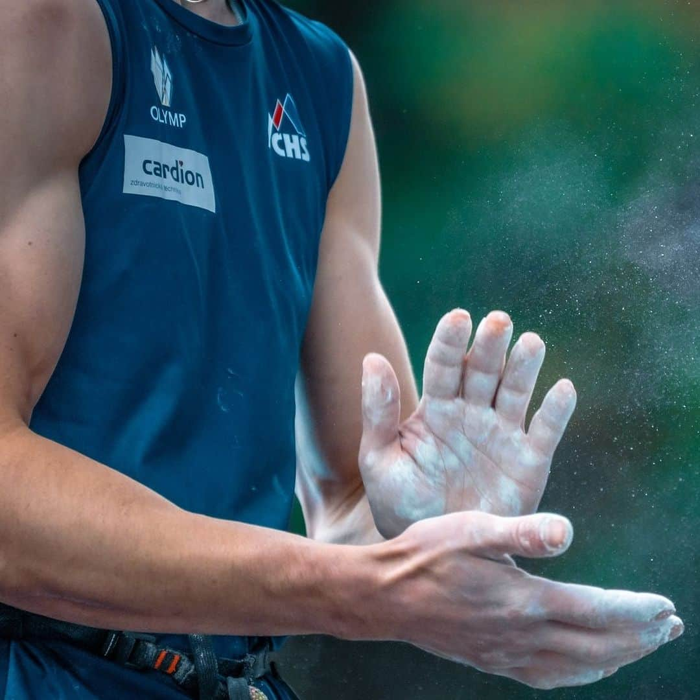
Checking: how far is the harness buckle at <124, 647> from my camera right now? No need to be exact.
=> ~1.3 m
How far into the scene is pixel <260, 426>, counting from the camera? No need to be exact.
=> ~1.4 m
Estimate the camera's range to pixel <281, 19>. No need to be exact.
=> ~1.6 m
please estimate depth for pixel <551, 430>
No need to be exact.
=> ~1.3 m
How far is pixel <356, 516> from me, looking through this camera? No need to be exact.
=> ~1.5 m
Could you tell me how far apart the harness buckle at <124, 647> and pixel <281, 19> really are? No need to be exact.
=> ~0.7 m
